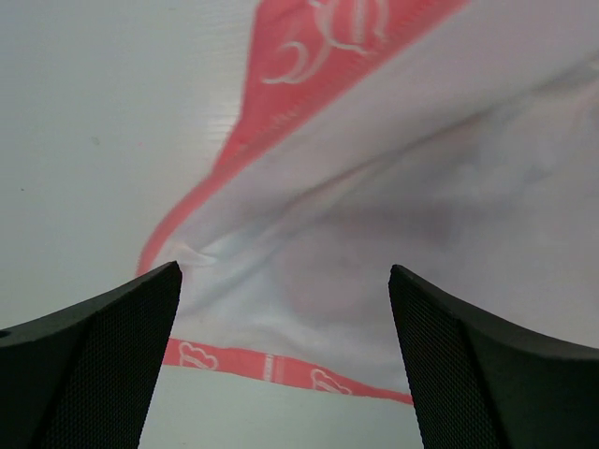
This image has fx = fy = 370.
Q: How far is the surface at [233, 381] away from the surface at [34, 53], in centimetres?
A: Close to 27.9 cm.
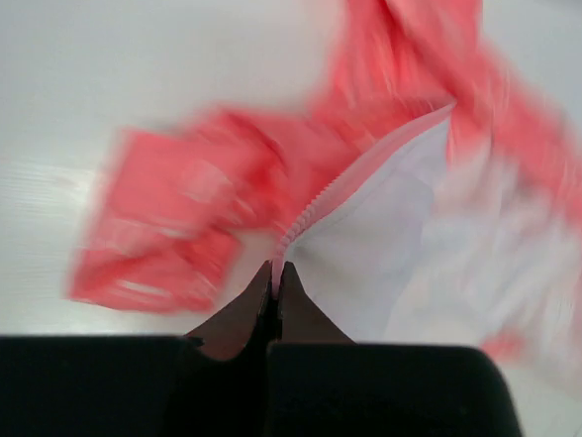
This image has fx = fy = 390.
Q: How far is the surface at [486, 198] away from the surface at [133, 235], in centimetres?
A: Close to 36.9 cm.
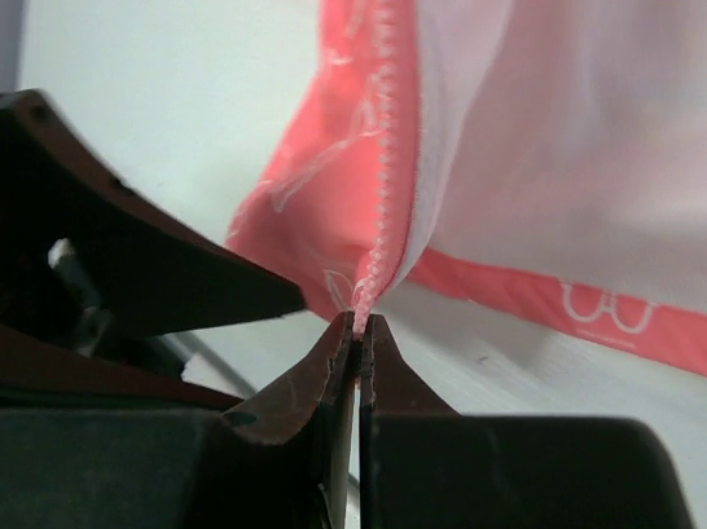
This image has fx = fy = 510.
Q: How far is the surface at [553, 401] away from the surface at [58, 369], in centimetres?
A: Close to 19.1 cm.
